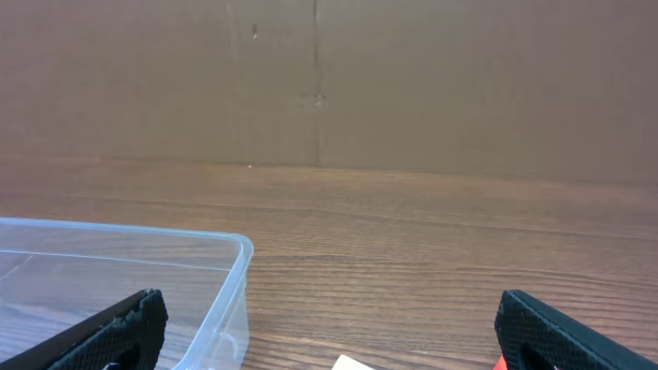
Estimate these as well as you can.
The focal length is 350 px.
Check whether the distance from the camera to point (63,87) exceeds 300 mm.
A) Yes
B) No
A

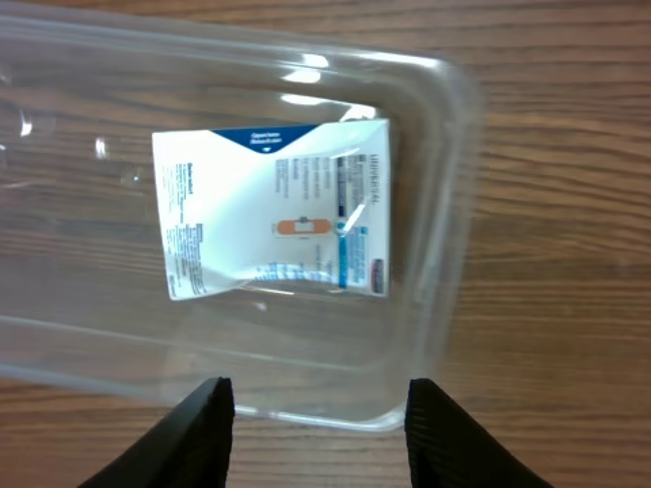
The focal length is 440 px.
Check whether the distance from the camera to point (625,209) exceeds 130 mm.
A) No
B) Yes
B

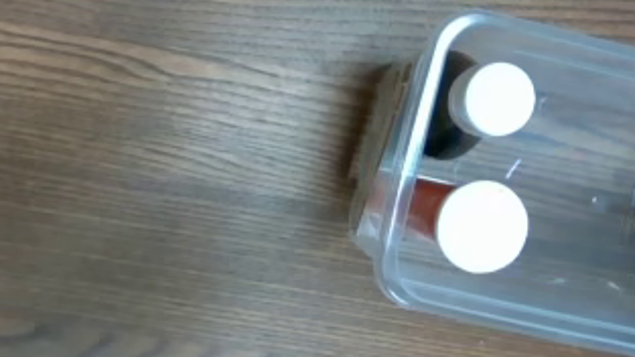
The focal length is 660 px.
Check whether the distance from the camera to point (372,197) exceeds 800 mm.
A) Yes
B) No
B

